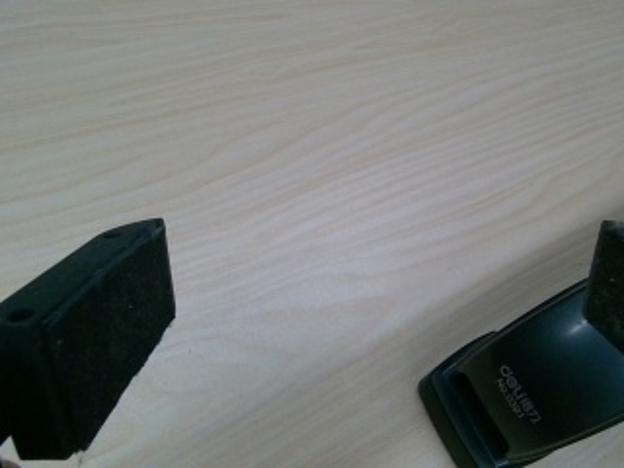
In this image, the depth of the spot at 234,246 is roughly 22.2 cm.
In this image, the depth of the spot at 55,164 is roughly 24.3 cm.
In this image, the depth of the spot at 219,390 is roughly 18.4 cm.
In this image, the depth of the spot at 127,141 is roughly 25.6 cm.
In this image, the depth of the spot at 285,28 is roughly 32.9 cm.
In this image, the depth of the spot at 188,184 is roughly 24.2 cm.
